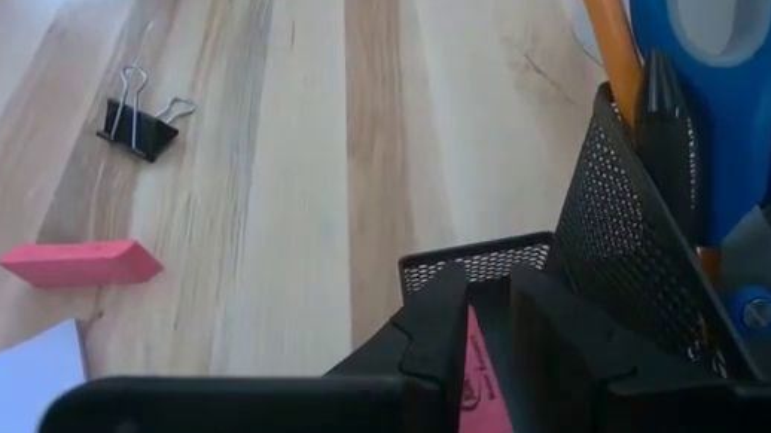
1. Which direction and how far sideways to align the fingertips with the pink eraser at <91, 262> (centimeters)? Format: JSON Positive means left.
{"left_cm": 14.0}
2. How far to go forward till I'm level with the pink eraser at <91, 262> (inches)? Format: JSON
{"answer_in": 2.4}
